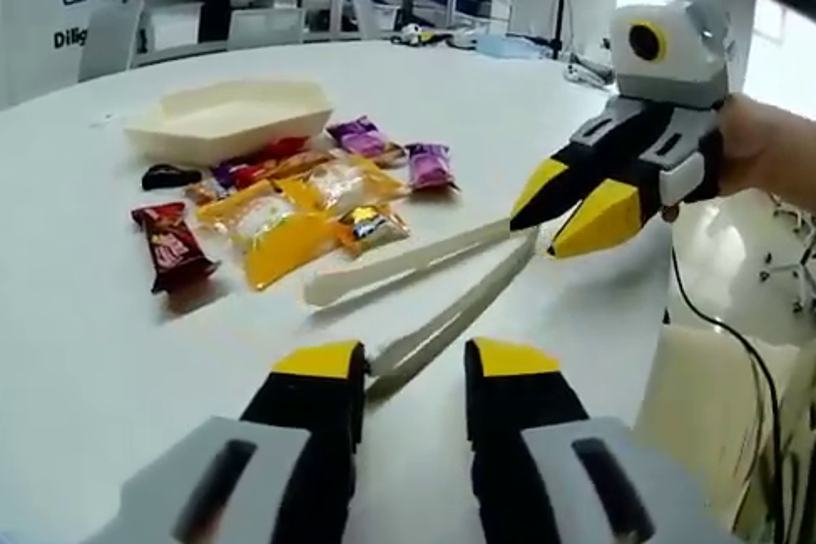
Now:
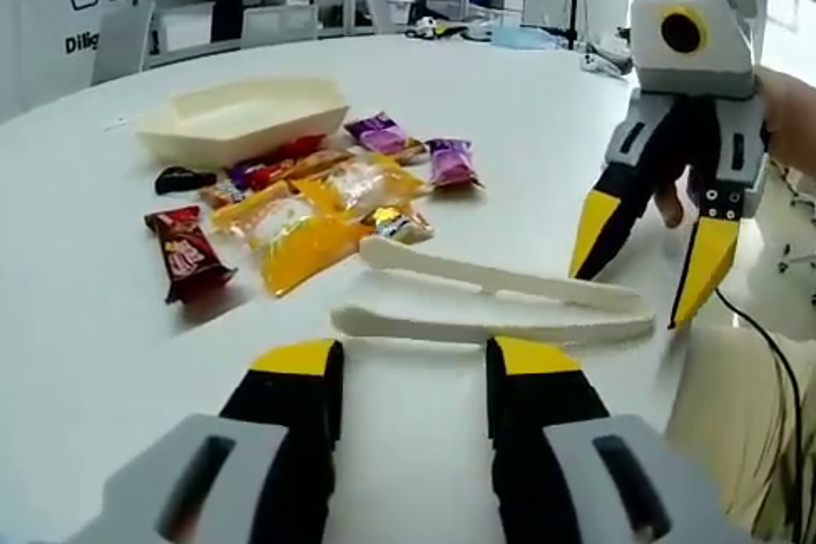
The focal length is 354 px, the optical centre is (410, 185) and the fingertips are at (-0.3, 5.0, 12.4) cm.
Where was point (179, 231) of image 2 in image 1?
[165, 225]
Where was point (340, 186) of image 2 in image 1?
[321, 186]
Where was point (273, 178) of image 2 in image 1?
[256, 177]
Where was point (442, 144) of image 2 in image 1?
[421, 149]
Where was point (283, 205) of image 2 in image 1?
[266, 202]
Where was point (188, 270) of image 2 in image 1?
[173, 262]
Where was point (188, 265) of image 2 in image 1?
[173, 257]
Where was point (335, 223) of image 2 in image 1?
[315, 221]
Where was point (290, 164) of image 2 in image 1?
[273, 164]
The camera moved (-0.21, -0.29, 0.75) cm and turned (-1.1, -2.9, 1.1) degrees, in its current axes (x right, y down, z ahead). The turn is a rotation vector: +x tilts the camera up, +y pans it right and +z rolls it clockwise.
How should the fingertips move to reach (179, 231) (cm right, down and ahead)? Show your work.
Same point in image 1: (165, 225)
Lens distortion: too large to triangulate
Depth ~ 15.6 cm
Right of the camera ~ -12.1 cm
Down from the camera ~ 2.4 cm
From the fingertips = (right, down, depth) - fingertips = (-12.1, 2.4, 15.6) - (-0.3, 5.0, 12.4) = (-11.8, -2.6, 3.2) cm
Is that point where the fingertips would close? no
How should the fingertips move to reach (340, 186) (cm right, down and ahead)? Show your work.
Same point in image 1: (321, 186)
Lens distortion: small
With the camera's turn undone = (321, 186) rotated by (1.1, 2.9, -1.1) degrees = (340, 181)
Parallax in y = 181 - 186 = -5 px, too small to triangulate
Depth ~ 20.9 cm
Right of the camera = (x - centre x) * depth / focal length = (340 - 410) * 20.9 / 354 = -4.1 cm
Down from the camera = (y - centre y) * depth / focal length = (186 - 185) * 20.9 / 354 = 0.1 cm
From the fingertips = (right, down, depth) - fingertips = (-4.1, 0.1, 20.9) - (-0.3, 5.0, 12.4) = (-3.8, -4.9, 8.5) cm
Is that point where the fingertips would close? no
